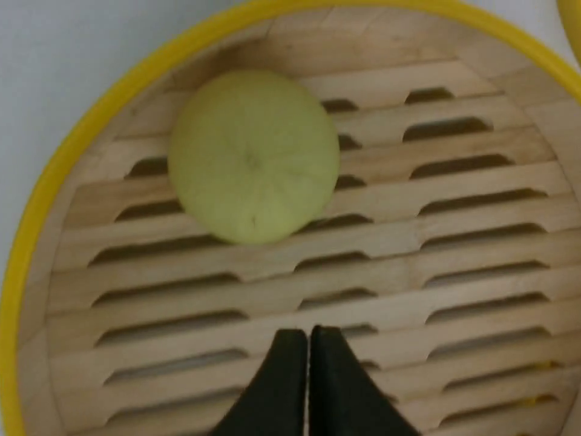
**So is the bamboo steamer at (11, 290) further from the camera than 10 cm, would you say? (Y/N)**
Y

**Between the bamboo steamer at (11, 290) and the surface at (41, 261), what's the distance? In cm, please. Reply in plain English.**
A string stretched from the bamboo steamer at (11, 290) to the surface at (41, 261) would measure 1.7 cm.

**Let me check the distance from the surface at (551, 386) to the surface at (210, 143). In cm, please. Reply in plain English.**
The surface at (210, 143) lies at a distance from the surface at (551, 386) of about 16.5 cm.

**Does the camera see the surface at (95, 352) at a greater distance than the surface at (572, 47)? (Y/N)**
N

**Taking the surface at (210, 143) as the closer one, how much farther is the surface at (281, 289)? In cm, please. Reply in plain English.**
Behind the surface at (210, 143), at a greater camera distance, sits the surface at (281, 289), by 3.1 cm.

